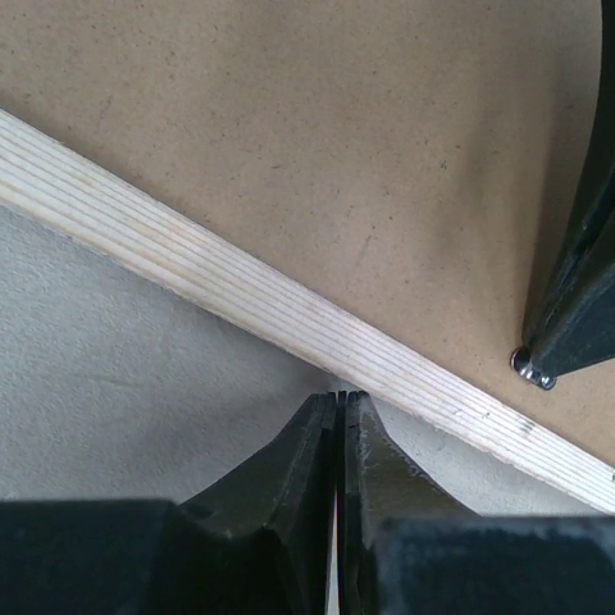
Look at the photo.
For alignment with the brown backing board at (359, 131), what lateral step should the arm take? Report lengths in inches. -> right by 0.2 inches
So how far away from us is the brown backing board in this picture? Report lengths in inches. -> ~5.3 inches
